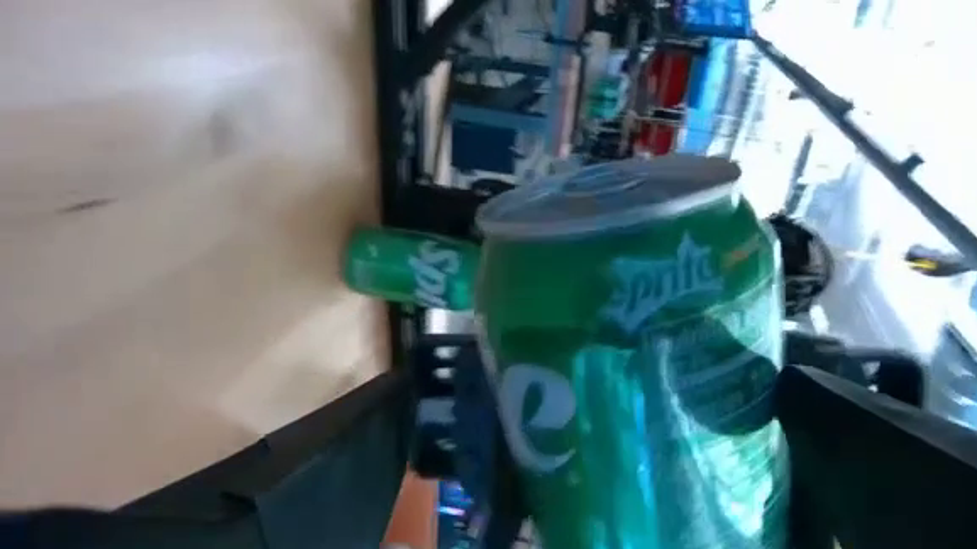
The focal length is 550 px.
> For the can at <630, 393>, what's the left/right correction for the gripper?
Probably 4 millimetres to the right.
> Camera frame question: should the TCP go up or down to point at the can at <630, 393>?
Move up in the image.
